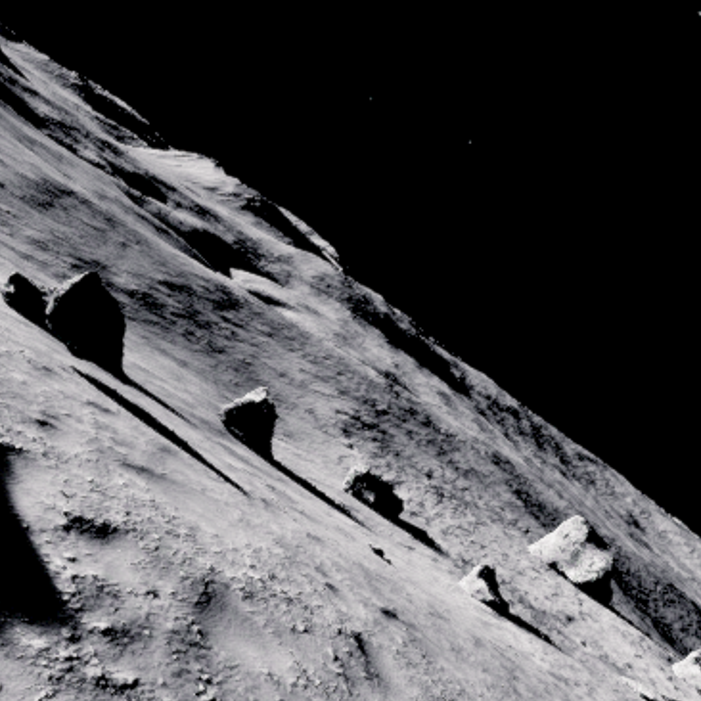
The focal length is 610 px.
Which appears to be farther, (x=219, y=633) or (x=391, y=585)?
(x=391, y=585)

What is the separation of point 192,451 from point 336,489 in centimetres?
1728

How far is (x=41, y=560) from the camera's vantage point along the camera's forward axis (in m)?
3.73

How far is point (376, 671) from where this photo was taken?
236 inches

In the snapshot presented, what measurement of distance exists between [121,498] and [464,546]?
3412 centimetres

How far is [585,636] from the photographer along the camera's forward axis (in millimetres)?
29908

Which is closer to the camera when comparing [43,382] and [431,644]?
[43,382]

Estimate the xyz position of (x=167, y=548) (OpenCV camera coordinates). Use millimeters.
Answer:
(-1649, 1795, 5194)

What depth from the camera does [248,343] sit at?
172 feet

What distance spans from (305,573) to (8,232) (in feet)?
110

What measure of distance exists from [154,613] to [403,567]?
517 inches

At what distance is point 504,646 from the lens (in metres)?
14.0

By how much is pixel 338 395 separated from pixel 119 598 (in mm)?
55118

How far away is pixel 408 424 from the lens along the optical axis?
6988cm

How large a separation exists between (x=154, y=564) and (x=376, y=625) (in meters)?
3.76

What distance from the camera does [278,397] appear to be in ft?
148

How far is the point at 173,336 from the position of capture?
129 feet

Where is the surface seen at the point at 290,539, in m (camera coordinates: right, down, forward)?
(-0.89, 2.77, 8.69)

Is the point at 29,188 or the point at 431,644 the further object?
the point at 29,188

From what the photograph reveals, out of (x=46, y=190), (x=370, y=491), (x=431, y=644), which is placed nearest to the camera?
(x=431, y=644)

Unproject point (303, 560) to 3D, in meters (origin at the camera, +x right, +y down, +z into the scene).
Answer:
(-0.65, 2.85, 8.06)

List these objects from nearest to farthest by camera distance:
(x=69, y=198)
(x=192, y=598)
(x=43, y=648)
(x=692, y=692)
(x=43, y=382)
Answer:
(x=43, y=648), (x=192, y=598), (x=43, y=382), (x=692, y=692), (x=69, y=198)

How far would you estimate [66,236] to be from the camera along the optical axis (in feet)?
137
